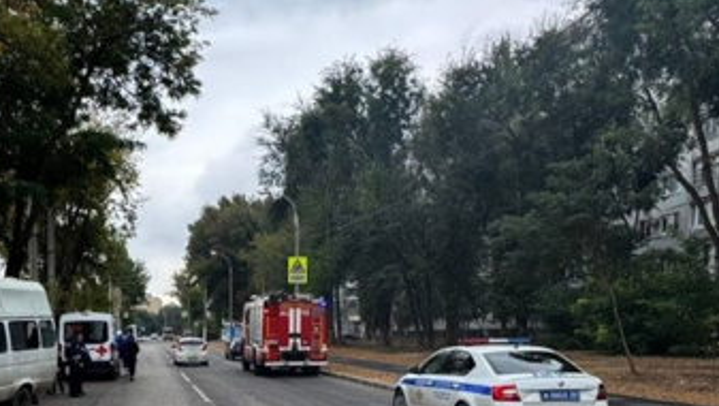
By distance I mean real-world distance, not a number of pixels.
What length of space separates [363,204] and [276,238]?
16.0m

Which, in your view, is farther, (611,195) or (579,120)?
(579,120)

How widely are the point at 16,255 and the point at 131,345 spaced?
5527mm

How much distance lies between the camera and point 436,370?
47.2 ft

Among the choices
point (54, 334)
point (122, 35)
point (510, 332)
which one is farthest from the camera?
point (510, 332)

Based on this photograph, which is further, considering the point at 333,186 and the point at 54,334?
the point at 333,186

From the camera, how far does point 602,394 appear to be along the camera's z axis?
1283 cm

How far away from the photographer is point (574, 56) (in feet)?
139

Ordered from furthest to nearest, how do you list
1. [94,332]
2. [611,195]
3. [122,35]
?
[611,195] → [94,332] → [122,35]

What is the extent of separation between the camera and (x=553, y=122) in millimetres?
42733

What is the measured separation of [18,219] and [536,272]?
21.1 metres

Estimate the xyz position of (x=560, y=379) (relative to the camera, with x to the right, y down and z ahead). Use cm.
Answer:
(256, 231, 1243)

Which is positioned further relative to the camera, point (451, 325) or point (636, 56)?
point (451, 325)

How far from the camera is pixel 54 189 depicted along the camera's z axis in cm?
2484

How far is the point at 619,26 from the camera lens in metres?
38.0

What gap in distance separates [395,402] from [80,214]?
103ft

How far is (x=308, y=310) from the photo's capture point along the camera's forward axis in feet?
100

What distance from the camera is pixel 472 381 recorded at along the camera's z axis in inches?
506

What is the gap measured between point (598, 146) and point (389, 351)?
18171mm

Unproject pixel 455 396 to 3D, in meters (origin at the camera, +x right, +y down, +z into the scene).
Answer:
(1.30, 2.76, 13.24)

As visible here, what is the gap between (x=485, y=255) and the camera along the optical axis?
1790 inches

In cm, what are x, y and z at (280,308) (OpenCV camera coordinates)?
(-276, 357, 3014)

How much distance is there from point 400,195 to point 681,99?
44.0ft
